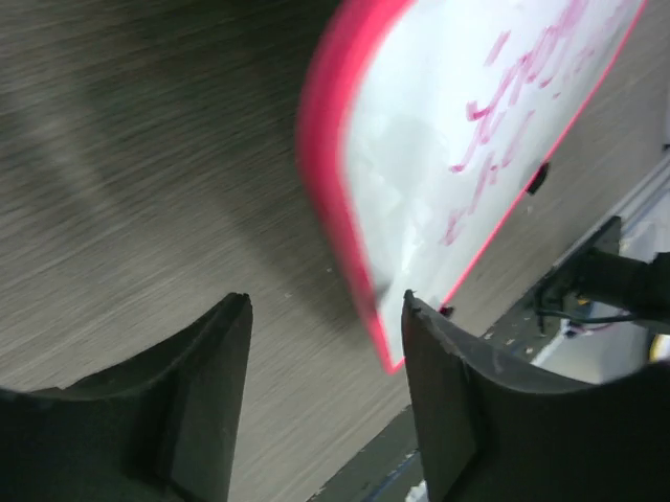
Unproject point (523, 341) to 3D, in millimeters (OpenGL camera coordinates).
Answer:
(221, -104, -481)

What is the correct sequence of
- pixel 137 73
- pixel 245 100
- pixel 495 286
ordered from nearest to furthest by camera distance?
pixel 137 73 → pixel 245 100 → pixel 495 286

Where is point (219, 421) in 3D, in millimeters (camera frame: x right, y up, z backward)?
(-29, -43, -103)

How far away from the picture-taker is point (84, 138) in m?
0.182

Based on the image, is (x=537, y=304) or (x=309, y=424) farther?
(x=537, y=304)

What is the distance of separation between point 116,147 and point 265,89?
3.27 inches

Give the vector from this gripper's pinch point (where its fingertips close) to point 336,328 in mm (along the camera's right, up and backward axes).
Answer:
(4, -37, -150)

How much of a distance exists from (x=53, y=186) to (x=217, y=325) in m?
0.126

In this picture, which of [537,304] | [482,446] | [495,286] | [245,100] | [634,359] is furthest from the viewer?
[634,359]

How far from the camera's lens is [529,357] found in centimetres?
49.7

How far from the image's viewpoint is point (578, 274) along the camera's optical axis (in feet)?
1.660

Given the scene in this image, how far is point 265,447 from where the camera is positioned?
288 mm

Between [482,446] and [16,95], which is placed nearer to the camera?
[482,446]

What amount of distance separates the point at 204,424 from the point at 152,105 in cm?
16.1

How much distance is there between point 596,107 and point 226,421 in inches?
20.08

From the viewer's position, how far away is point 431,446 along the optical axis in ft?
0.346

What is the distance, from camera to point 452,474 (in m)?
0.087

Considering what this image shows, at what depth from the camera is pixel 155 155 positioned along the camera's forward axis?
200mm

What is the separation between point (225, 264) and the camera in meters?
0.235

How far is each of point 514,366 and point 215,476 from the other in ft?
0.245

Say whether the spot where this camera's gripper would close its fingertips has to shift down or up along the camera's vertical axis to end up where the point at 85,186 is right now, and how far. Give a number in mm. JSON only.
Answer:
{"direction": "up", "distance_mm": 49}

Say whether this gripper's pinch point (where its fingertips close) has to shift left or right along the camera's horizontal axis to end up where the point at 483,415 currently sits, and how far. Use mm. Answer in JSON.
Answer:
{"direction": "right", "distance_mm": 29}

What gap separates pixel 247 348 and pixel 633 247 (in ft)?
2.293

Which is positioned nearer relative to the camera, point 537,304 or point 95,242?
point 95,242

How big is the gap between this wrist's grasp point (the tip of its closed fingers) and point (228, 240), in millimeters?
105

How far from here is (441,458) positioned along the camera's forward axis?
9.6cm

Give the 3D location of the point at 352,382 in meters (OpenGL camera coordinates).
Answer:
(0.013, -0.102, -0.325)
